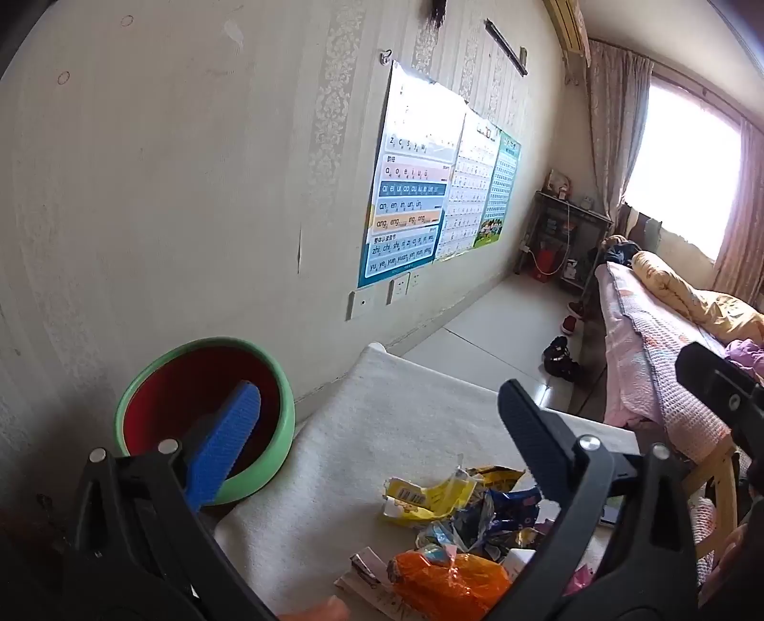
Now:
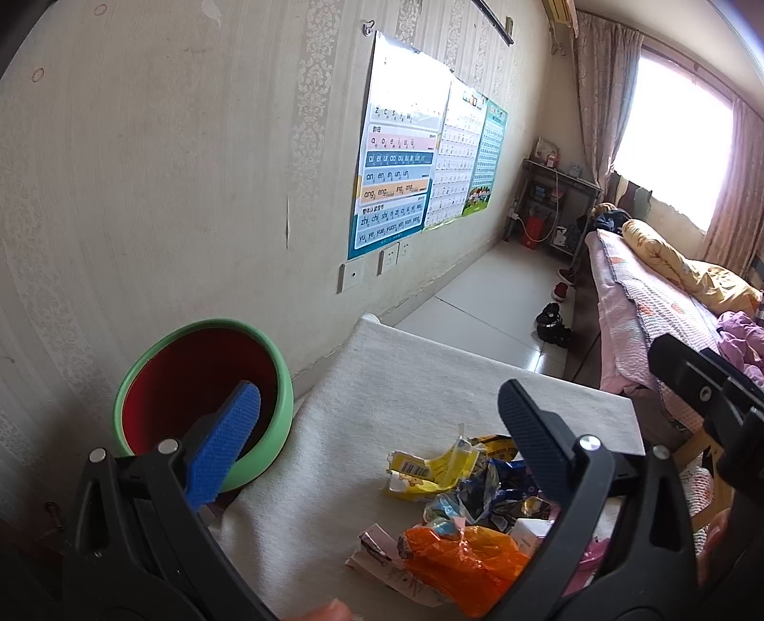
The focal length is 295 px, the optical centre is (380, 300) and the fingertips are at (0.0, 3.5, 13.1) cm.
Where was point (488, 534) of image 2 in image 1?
[479, 562]
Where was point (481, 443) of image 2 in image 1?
[479, 473]
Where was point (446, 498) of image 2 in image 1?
[440, 526]
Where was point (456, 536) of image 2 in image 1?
[446, 563]
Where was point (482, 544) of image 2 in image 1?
[472, 571]
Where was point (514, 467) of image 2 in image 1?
[511, 498]
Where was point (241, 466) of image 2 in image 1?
[237, 481]
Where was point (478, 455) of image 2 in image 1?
[475, 485]
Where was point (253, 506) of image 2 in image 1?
[247, 521]
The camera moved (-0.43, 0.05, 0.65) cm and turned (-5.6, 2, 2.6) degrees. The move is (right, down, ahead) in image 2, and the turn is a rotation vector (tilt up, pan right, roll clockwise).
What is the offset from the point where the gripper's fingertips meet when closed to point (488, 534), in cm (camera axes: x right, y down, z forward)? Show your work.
Match in image 1: (479, 562)
Lens distortion: too large to triangulate
Depth ≈ 15.3 cm
Right of the camera ≈ 7.9 cm
Down from the camera ≈ 17.1 cm
Offset = (right, down, depth) − fingertips = (7.9, 17.1, 15.3) − (0.0, 3.5, 13.1) = (7.9, 13.6, 2.2) cm
Would the fingertips close on that exact spot? no
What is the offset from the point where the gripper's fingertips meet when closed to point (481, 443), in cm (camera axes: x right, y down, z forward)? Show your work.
Match in image 1: (479, 473)
Lens distortion: too large to triangulate
Depth ≈ 28.1 cm
Right of the camera ≈ 11.1 cm
Down from the camera ≈ 15.6 cm
Offset = (right, down, depth) − fingertips = (11.1, 15.6, 28.1) − (0.0, 3.5, 13.1) = (11.1, 12.1, 15.0) cm
Would the fingertips close on that exact spot? no
